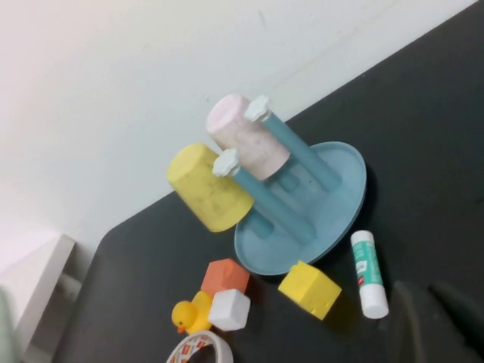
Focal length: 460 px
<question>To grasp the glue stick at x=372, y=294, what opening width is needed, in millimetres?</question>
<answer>~16 mm</answer>
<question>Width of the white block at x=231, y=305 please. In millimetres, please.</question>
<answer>~33 mm</answer>
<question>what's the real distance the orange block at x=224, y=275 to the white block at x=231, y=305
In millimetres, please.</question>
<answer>~34 mm</answer>
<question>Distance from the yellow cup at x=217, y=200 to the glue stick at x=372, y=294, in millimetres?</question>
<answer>~155 mm</answer>
